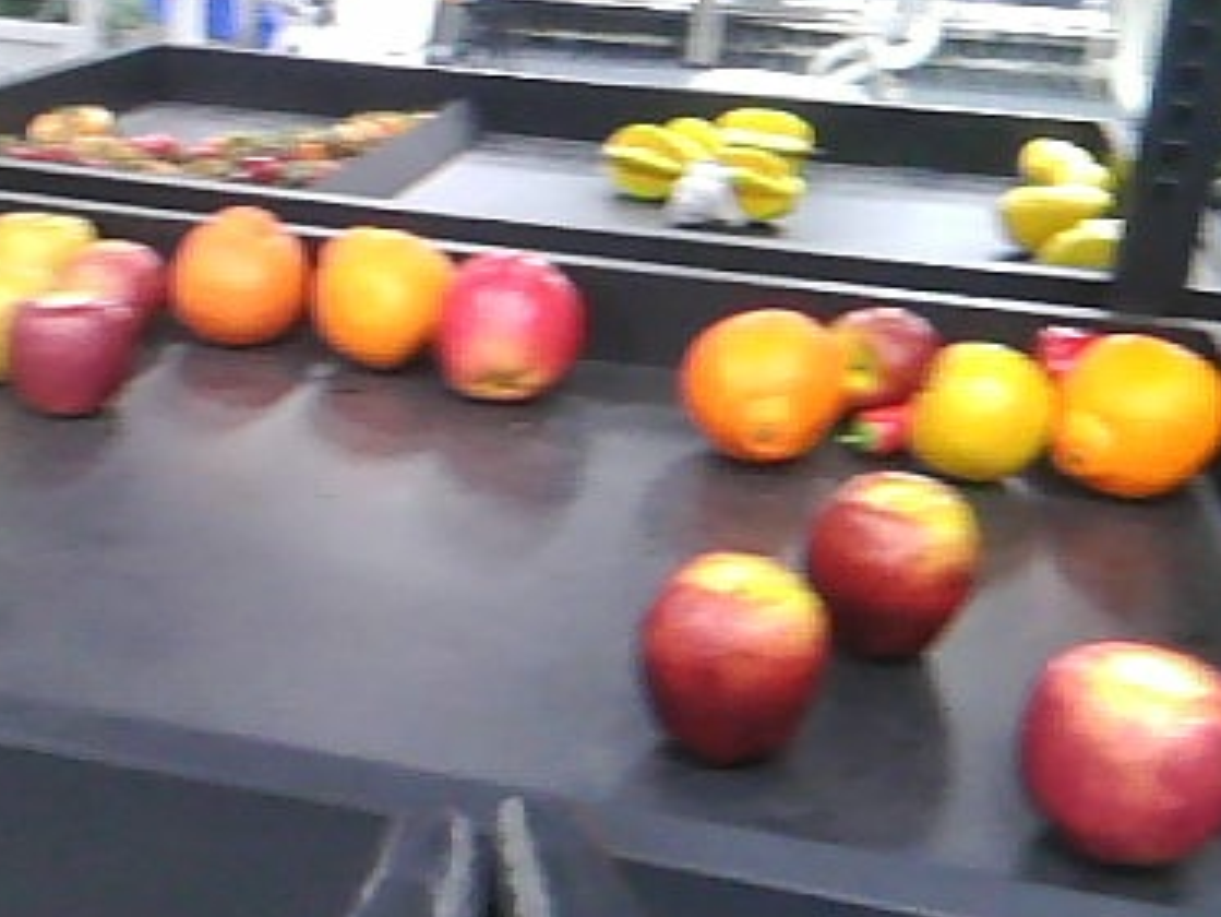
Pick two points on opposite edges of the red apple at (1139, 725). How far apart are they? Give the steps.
Physical size ≈ 8.0 cm
Opposite edges: (1139, 643), (1139, 862)
Apparent size = 862 - 643 = 219 px
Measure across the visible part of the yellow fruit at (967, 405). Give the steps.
Physical size ≈ 7.8 cm
Opposite edges: (923, 384), (1046, 445)
Apparent size = √((1046 - 923)² + (445 - 384)²) = 137 px
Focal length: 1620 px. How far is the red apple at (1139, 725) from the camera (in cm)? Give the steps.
Depth = focal length · physical size / apparent size = 1620 · 8.0 / 219 = 59.2 cm
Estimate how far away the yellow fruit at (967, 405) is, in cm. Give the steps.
Depth = focal length · physical size / apparent size = 1620 · 7.8 / 137 = 92.2 cm
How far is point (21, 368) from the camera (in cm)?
97.6
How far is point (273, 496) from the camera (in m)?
0.894
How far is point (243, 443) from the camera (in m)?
0.971
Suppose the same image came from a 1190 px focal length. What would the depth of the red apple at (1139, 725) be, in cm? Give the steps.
Depth = focal length · physical size / apparent size = 1190 · 8.0 / 219 = 43.5 cm
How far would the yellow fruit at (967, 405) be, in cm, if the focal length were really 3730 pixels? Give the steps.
Depth = focal length · physical size / apparent size = 3730 · 7.8 / 137 = 212.4 cm
